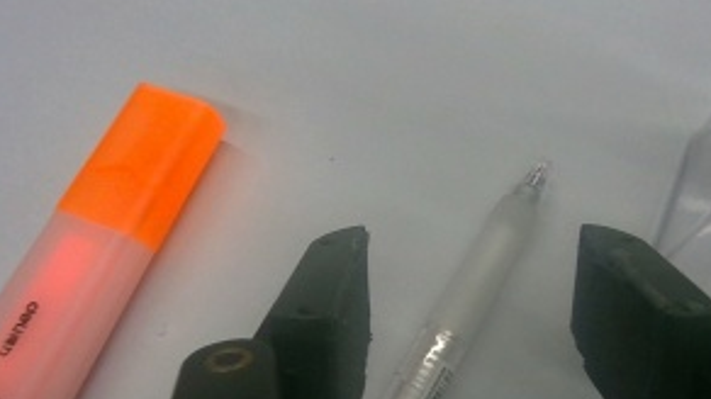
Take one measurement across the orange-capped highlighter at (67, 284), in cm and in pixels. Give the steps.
True size ≈ 2.4 cm
Opposite edges: (24, 256), (118, 318)
Size in the image = √((118 − 24)² + (318 − 256)²) = 113 px
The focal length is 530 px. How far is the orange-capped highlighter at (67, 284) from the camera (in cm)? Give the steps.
Depth = focal length × true size / size in the image = 530 × 2.4 / 113 = 11.3 cm
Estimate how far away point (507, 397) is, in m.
0.124
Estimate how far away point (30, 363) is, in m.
0.111
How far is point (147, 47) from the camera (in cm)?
15.9
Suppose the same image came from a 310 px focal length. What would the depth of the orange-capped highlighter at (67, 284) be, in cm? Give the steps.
Depth = focal length × true size / size in the image = 310 × 2.4 / 113 = 6.6 cm
